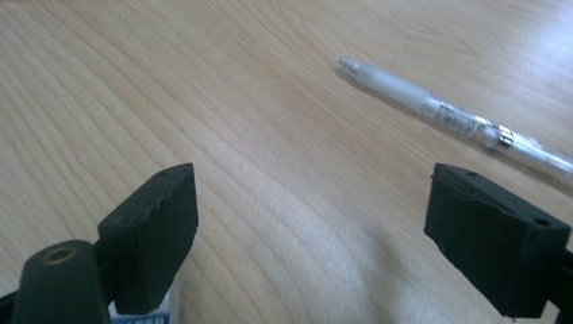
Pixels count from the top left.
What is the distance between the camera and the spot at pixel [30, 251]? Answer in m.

0.121m.

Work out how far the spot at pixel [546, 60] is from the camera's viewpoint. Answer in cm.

17.9cm.

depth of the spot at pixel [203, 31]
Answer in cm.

19.2cm.

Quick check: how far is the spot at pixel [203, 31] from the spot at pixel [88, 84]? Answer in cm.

7.6cm.

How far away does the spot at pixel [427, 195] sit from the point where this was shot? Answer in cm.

13.4cm.

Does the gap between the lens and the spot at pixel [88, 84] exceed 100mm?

Yes.

